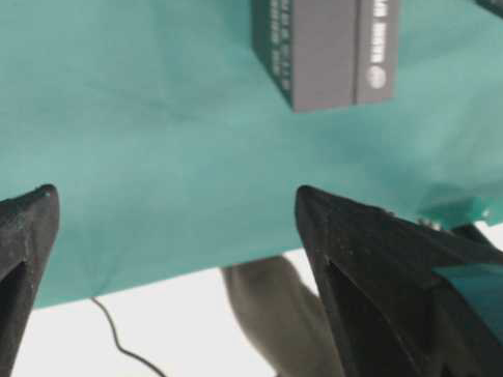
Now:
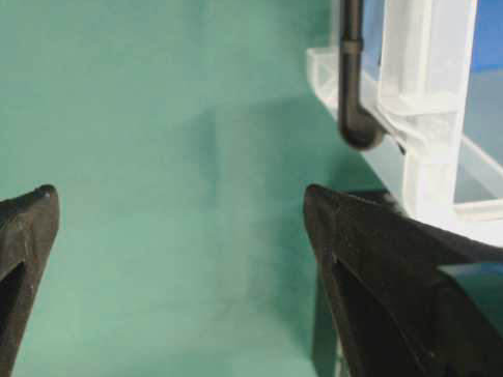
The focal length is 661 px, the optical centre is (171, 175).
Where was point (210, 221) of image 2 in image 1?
out of view
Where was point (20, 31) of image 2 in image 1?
out of view
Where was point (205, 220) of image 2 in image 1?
out of view
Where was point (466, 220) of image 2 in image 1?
out of view
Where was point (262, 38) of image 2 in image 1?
out of view
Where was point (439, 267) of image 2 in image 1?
on the gripper
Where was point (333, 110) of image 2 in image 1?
out of view
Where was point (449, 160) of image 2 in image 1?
out of view
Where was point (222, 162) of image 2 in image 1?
out of view
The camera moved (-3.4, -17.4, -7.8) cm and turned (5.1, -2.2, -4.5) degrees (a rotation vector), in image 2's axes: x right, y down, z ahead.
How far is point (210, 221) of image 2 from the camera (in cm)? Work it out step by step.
Match in image 1: out of view, so can't triangulate
Estimated depth ≈ 42.2 cm
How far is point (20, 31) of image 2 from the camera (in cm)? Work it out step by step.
Match in image 1: out of view, so can't triangulate
Estimated depth ≈ 35.5 cm
